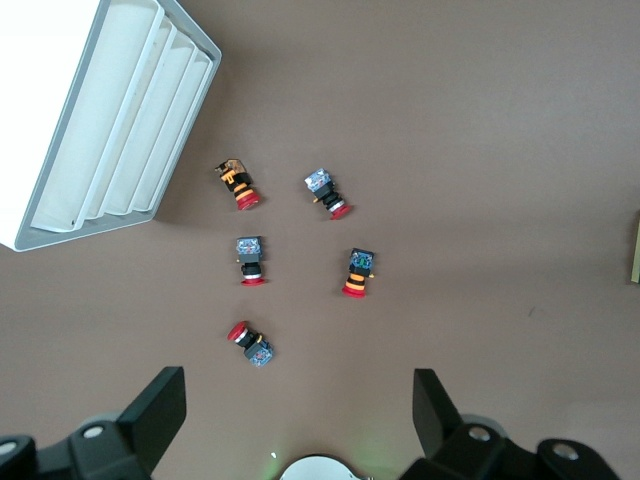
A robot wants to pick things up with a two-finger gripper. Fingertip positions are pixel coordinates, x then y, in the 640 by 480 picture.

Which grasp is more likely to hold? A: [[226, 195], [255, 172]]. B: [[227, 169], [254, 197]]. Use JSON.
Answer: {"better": "A", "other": "too_narrow"}

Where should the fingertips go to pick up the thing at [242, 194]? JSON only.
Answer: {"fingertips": [[226, 191], [254, 175]]}

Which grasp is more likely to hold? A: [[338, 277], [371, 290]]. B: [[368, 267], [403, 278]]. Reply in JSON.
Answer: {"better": "A", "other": "finger_hits_object"}

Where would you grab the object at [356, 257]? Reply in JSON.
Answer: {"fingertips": [[342, 267], [378, 277]]}

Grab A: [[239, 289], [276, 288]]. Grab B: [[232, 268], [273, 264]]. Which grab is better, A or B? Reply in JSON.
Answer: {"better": "B", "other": "slips"}

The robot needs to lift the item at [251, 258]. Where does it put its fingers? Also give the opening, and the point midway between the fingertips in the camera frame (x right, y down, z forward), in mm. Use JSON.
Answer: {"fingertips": [[235, 261], [267, 259]], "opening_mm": 54, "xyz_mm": [-118, 27, 643]}

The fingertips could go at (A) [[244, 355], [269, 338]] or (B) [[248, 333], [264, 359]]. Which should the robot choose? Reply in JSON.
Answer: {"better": "A", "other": "too_narrow"}

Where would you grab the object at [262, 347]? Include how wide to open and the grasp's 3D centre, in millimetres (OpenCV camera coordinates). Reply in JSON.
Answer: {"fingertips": [[240, 361], [263, 325]], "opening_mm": 79, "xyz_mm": [-123, 171, 669]}

